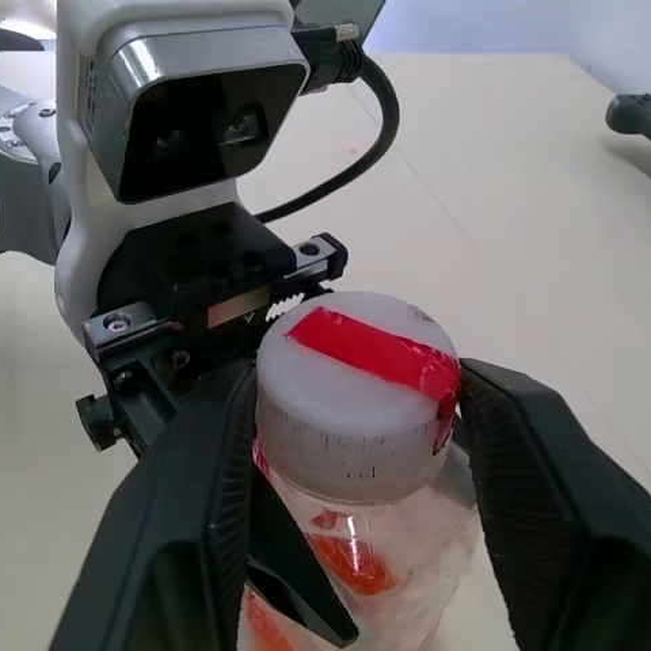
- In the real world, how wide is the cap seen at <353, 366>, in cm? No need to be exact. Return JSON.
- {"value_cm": 3}
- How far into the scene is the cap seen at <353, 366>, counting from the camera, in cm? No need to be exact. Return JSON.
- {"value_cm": 10}
